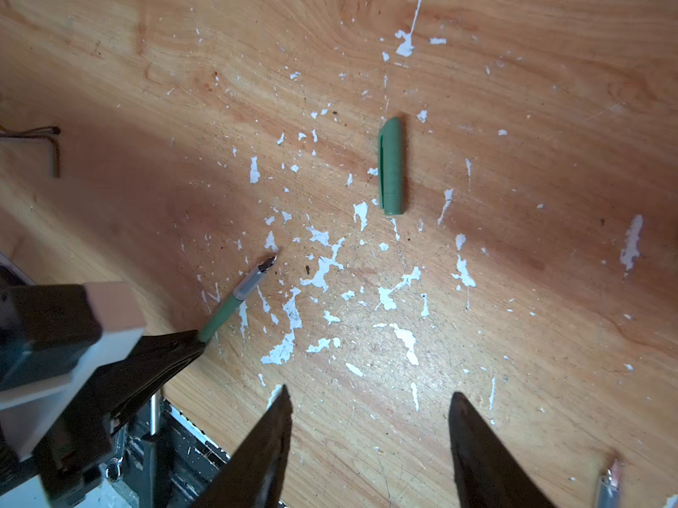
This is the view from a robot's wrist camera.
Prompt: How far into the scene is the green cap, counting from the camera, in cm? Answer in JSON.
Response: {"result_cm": 18.5}

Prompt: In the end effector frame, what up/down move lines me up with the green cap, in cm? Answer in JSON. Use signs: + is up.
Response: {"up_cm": 5.6}

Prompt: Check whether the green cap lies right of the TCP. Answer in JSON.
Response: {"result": true}

